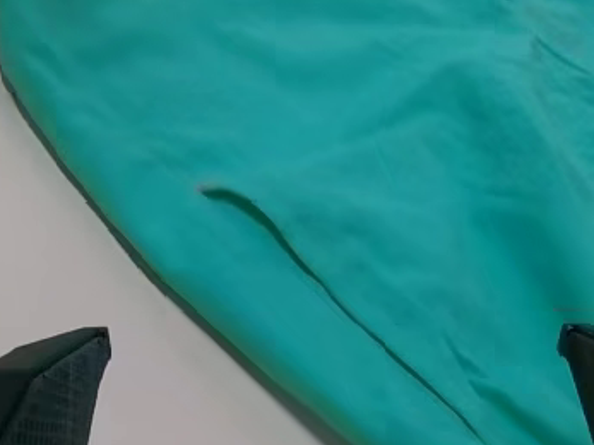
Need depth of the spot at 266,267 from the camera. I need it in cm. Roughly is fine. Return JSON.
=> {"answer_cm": 20}
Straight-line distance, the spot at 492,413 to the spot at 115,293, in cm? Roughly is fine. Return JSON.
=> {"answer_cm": 11}
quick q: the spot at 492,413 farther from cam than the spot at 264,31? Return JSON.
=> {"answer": false}
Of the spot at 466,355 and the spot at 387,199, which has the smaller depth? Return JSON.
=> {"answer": "spot at 466,355"}
